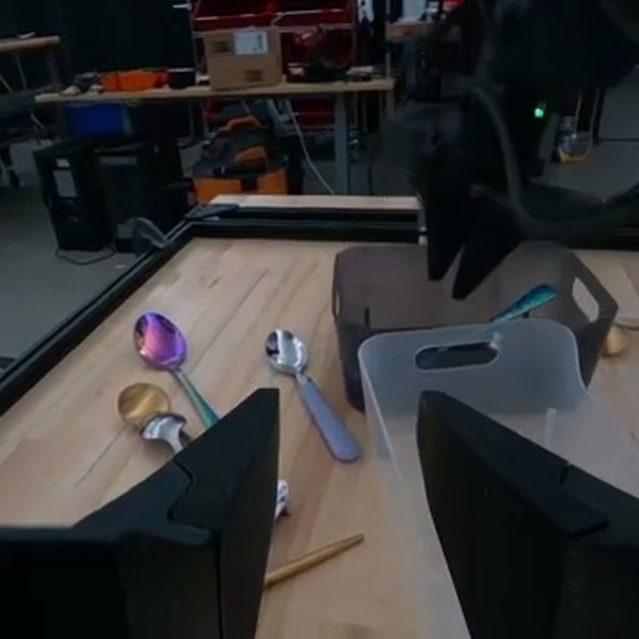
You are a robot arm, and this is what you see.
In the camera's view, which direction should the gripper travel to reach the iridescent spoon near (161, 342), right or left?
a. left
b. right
a
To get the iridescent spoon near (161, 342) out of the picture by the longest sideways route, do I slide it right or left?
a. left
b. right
b
